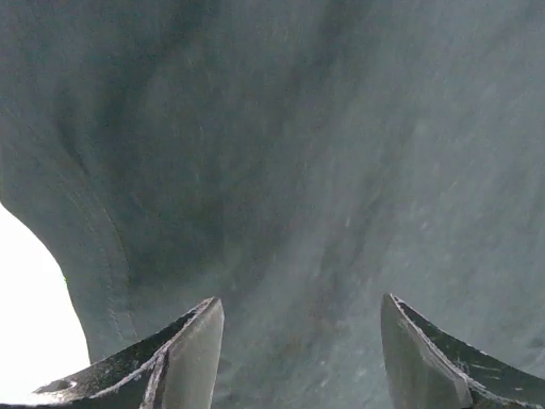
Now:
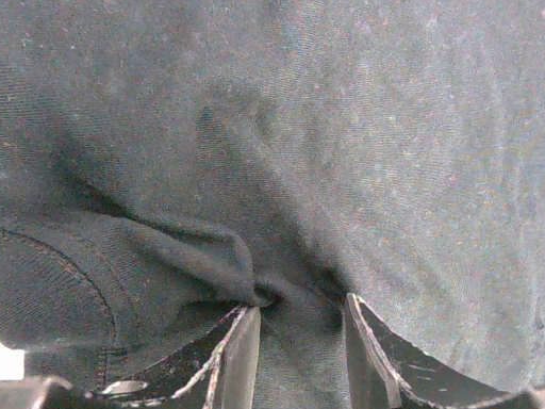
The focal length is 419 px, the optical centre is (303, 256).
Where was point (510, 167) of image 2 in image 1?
[542, 207]
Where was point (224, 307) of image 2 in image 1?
moved
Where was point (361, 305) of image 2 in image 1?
moved
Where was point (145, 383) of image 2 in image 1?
on the gripper
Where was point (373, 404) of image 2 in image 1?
on the gripper
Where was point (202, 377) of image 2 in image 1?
on the gripper
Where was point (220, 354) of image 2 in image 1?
on the gripper
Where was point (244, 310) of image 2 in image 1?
on the gripper
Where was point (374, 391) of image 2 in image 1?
on the gripper
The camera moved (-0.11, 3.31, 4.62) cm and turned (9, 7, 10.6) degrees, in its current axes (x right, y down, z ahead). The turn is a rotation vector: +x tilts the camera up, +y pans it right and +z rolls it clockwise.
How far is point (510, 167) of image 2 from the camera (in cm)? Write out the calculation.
Same point in image 1: (542, 207)
Lens distortion: small
Without the rotation = (542, 207) rotated by (-9, -7, -10.6) degrees = (470, 238)
Parallax in y = 238 - 167 = 71 px
Pixels from centre = 238 - 256 = -18 px
Depth = (focal length * move down - pixels from centre * move ahead) / parallax = (419 * 3.31 - (-18) * 4.62) / 71 = (1386.89 - (-83.16)) / 71 = 1470.05 / 71 = 20.7 cm
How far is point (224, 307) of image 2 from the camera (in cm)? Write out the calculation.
Same point in image 1: it moved, so can't triangulate
Depth by eye ~ 14.5 cm
